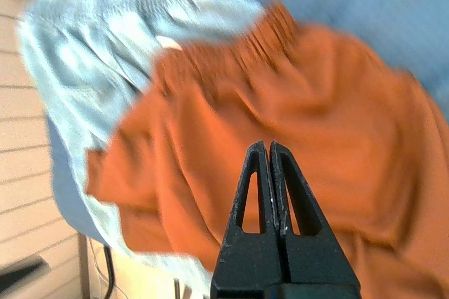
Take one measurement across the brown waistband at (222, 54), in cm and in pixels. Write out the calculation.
Physical size ≈ 13.2 cm
Endpoints: (161, 81), (295, 22)
Apparent size = √((295 - 161)² + (81 - 22)²) = 146 px
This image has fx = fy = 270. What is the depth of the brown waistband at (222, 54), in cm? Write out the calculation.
Distance = focal length · physical size / apparent size = 270 · 13.2 / 146 = 24.4 cm
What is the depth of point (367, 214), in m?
0.24
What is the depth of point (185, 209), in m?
0.25
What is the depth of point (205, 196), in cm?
24.7
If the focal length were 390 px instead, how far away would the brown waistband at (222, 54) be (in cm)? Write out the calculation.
Distance = focal length · physical size / apparent size = 390 · 13.2 / 146 = 35.3 cm
